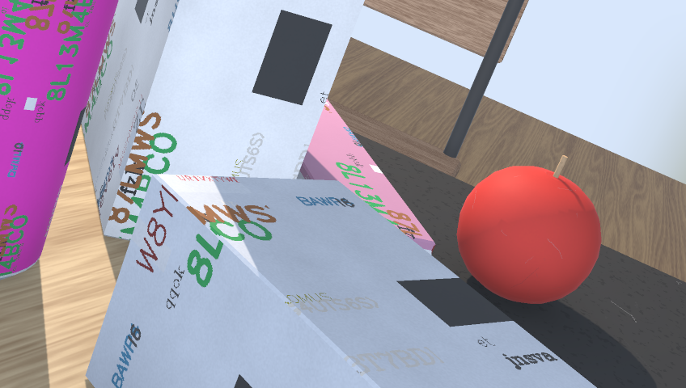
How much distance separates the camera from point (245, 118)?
1.376 feet

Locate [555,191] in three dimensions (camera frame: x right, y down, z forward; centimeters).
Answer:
(9.1, -0.1, 48.8)

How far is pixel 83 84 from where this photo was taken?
0.352 meters

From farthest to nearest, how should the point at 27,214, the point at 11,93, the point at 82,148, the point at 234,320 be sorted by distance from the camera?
the point at 82,148 > the point at 27,214 > the point at 11,93 > the point at 234,320

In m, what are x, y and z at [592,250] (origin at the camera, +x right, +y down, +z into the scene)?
(0.108, 0.025, 0.492)

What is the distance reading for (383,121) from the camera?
13.023ft

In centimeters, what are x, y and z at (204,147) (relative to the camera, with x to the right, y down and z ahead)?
(-5.1, -1.7, 42.0)

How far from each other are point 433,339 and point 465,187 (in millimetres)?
363

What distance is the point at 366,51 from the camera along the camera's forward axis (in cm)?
484.7

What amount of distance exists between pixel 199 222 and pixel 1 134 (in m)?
0.079

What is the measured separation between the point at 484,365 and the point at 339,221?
2.83 inches

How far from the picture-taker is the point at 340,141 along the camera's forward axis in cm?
52.2

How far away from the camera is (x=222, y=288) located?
0.292m

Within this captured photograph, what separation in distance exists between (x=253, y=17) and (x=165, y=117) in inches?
1.90

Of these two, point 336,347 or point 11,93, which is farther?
point 11,93

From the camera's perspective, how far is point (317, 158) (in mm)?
488

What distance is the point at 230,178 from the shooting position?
33.1 cm

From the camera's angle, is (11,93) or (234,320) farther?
(11,93)

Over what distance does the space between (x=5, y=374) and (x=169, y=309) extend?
56 millimetres

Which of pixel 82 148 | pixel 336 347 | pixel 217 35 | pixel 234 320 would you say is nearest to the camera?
pixel 336 347

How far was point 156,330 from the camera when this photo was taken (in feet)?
1.024

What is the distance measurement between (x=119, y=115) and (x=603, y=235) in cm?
339.4
